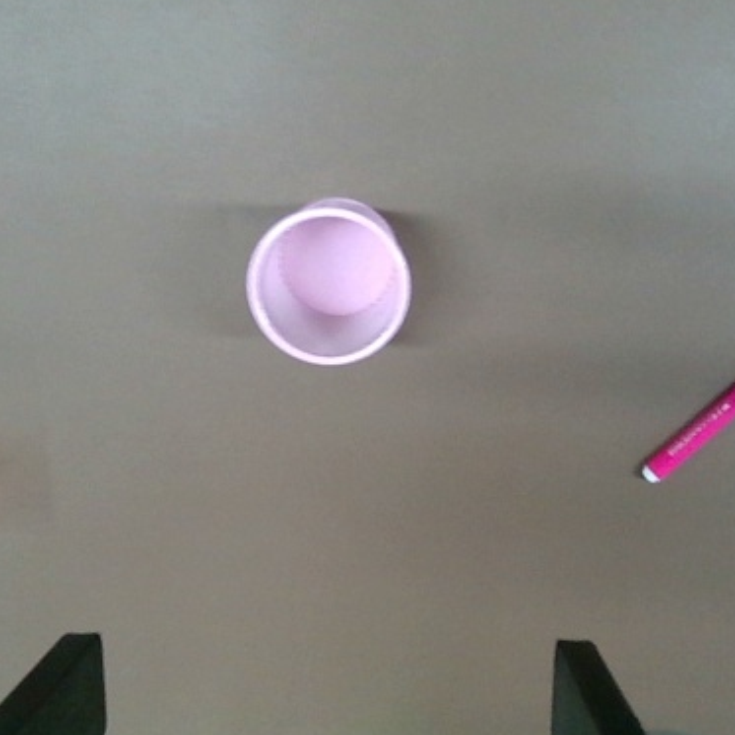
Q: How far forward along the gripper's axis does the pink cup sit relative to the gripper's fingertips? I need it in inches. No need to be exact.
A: 15 in.
